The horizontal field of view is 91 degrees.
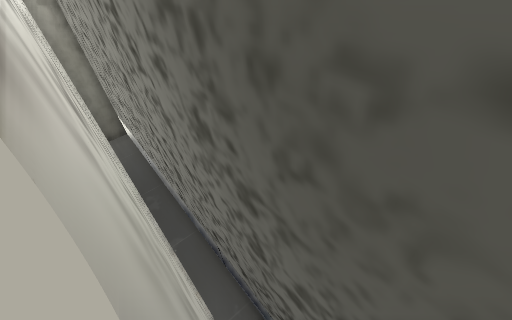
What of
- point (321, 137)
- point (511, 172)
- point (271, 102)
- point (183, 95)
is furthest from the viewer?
point (183, 95)

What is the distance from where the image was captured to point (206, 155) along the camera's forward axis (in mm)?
350

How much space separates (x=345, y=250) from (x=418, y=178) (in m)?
0.094

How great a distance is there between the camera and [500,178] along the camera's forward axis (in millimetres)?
84

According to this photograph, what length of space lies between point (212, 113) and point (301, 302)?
10.35 inches

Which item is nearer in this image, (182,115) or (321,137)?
(321,137)

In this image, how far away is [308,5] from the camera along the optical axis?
110 mm

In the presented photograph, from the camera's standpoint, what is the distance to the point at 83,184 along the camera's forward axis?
1.14 inches

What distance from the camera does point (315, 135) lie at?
0.148m

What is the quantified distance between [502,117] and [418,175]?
37mm

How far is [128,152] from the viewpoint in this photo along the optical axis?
4.082ft

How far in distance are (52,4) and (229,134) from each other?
1.168 metres

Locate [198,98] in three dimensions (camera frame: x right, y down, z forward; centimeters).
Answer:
(-6.1, -6.5, 27.0)

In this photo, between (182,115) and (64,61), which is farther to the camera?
(64,61)

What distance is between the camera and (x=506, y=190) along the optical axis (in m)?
0.084

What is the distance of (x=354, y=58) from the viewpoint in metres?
0.105

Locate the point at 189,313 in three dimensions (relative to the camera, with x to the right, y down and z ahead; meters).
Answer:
(-0.017, 0.038, 0.063)

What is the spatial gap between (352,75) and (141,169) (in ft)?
3.852

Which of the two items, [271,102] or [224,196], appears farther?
[224,196]

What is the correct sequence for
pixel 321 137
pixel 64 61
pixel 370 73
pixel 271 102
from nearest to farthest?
pixel 370 73 < pixel 321 137 < pixel 271 102 < pixel 64 61

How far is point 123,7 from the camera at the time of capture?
32.6 cm

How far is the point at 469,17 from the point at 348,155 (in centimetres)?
7.4

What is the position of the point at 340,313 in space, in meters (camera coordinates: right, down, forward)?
(0.081, 0.148, 0.244)
